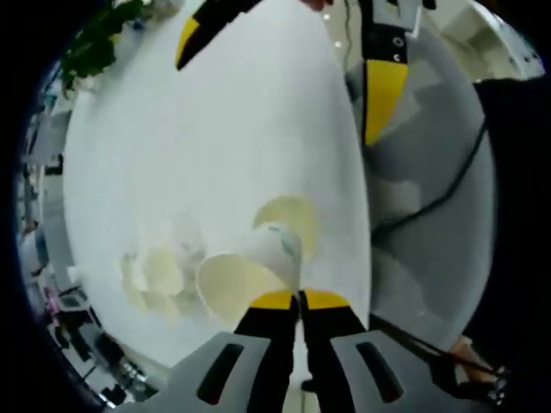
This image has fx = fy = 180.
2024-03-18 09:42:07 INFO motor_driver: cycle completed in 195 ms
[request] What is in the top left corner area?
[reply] Green leaves
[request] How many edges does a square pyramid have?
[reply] Eight
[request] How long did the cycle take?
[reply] 195 ms
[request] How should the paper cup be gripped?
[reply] Gently, so it isn't crushed
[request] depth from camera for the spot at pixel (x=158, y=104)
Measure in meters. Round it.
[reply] About 0.24 m.
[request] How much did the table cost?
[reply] The photo doesn't show what the table cost, so I can't tell.
